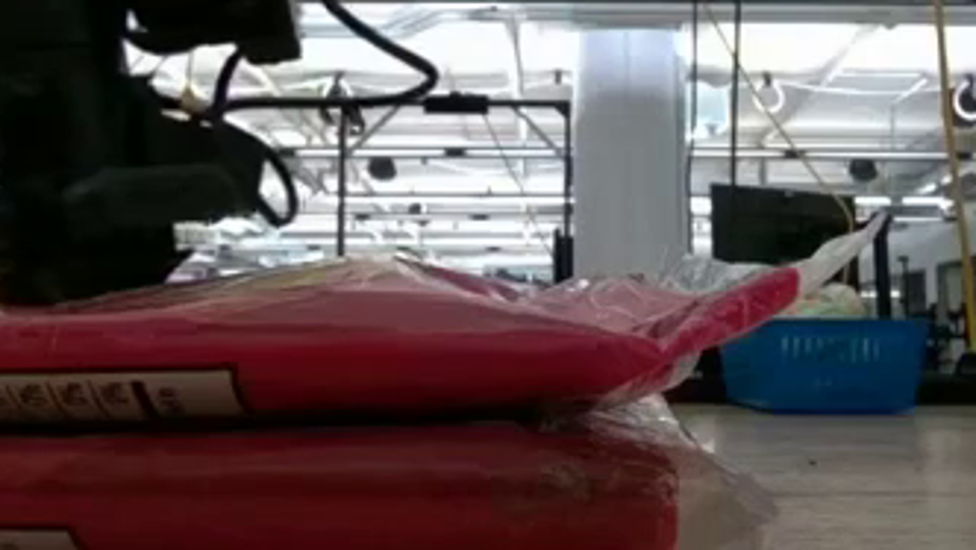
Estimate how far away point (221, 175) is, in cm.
35.8
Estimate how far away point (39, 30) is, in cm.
38.4
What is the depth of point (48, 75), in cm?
38.4
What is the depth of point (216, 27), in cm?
40.8
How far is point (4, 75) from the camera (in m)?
0.37
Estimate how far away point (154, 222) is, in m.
0.34
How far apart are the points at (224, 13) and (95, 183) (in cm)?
11.0
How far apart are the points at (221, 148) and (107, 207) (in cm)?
10.9
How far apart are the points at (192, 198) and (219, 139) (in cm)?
9.0
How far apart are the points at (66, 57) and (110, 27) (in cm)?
2.5
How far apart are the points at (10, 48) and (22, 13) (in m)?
0.01
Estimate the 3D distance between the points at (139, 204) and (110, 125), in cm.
8.0
